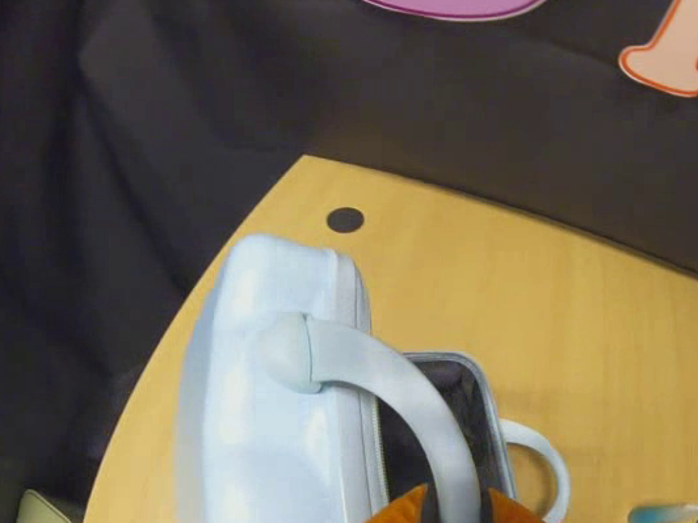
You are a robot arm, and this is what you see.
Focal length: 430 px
Please compare the suitcase at (270, 439) and point (462, 279) and say which is nearer to the camera. the suitcase at (270, 439)
Of point (247, 489) and point (553, 116), is the latter farther from the camera? yes
Can you see whether point (247, 465) or point (619, 485) is farther from the camera? point (619, 485)
How far is the suitcase at (270, 439) from point (247, 489)? Round it. Don't use digits. two centimetres
point (273, 448) vs point (354, 210), which is further away point (354, 210)
